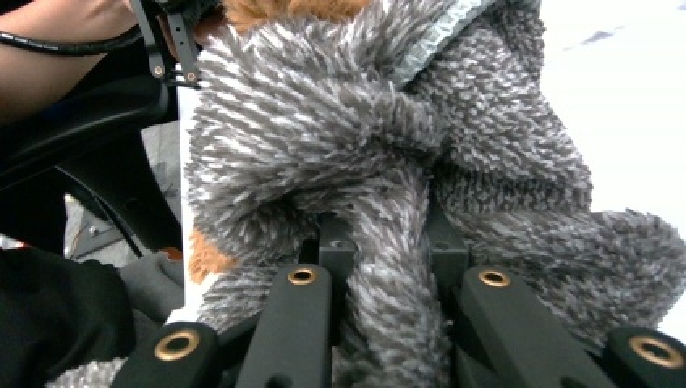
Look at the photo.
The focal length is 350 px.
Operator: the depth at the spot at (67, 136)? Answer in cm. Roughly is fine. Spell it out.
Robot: thirty-seven centimetres
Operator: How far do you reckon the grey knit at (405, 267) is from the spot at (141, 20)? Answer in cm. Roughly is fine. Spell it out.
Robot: twenty-six centimetres
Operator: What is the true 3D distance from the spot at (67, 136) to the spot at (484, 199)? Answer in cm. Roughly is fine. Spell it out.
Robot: forty-four centimetres
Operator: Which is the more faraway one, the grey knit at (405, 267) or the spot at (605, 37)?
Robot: the spot at (605, 37)
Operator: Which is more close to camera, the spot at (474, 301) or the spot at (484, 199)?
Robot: the spot at (474, 301)
